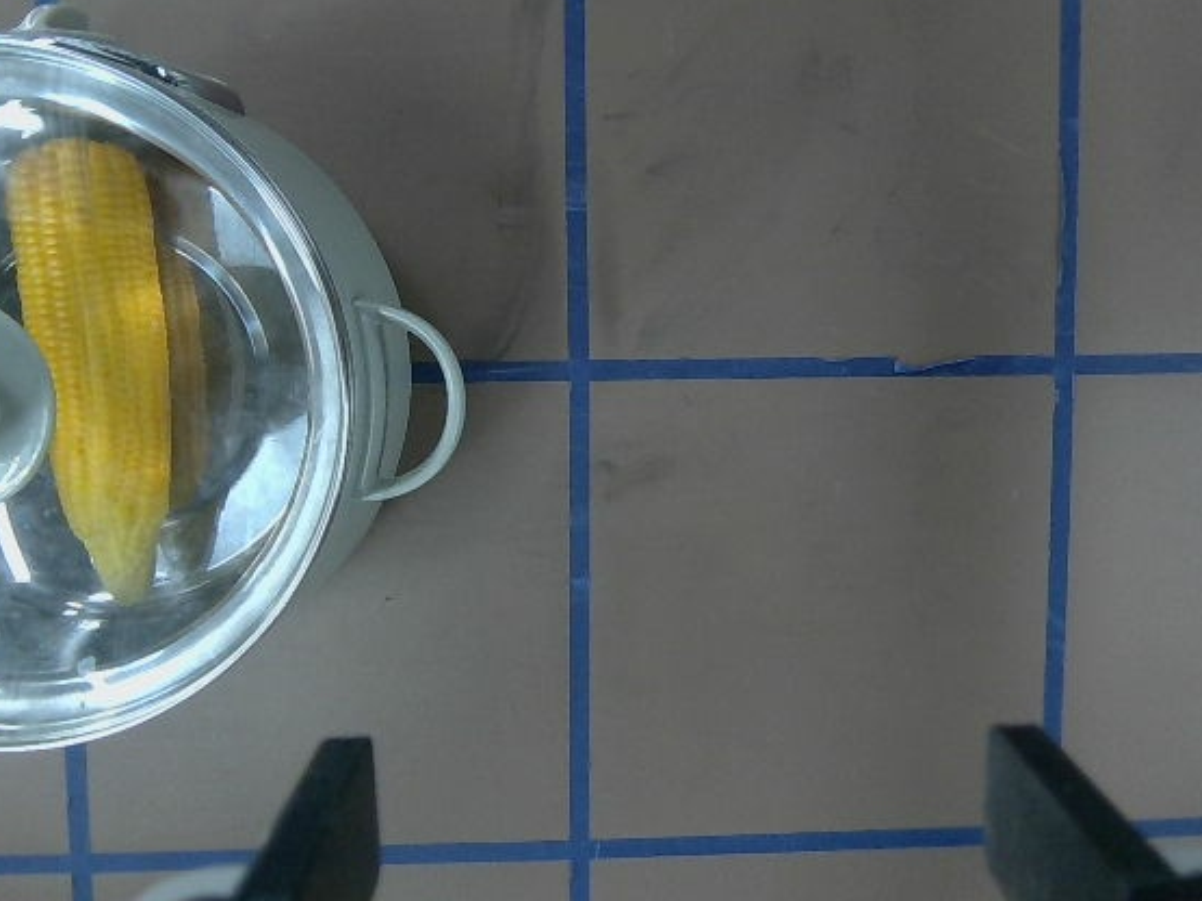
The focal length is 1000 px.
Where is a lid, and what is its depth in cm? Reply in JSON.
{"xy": [124, 412], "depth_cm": 38.0}
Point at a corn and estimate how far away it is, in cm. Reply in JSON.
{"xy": [76, 191], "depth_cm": 37.3}
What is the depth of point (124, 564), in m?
0.377
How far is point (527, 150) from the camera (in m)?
0.471
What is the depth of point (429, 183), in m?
0.470
